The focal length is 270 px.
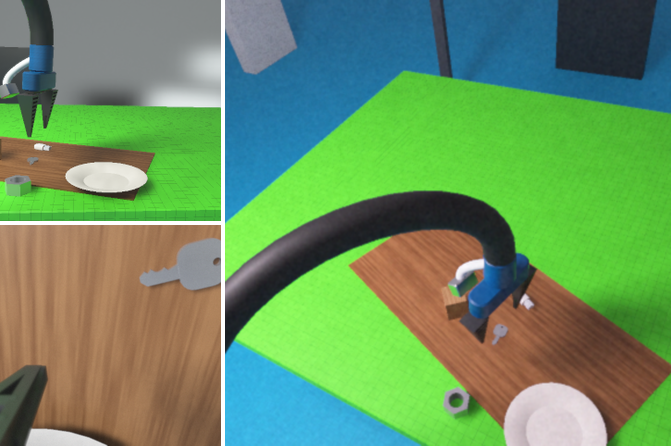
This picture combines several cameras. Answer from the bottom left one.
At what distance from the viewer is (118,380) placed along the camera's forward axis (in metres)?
0.167

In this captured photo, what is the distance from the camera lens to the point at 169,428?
18.2 cm

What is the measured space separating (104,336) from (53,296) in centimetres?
3.6

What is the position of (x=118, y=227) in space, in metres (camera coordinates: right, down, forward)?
(0.004, -0.052, 0.129)

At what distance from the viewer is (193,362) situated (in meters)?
0.160

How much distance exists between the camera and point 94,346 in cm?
15.7

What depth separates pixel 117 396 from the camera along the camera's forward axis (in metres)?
0.172

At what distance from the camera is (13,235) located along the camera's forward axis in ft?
0.431

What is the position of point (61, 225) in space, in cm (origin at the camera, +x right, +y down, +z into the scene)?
(-2.4, -5.3, 12.9)

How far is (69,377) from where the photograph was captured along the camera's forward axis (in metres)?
0.167

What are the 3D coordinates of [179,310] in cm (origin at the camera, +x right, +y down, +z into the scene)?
(3.7, -1.4, 14.6)

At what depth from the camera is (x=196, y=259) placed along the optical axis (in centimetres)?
13.1

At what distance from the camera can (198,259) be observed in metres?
0.131
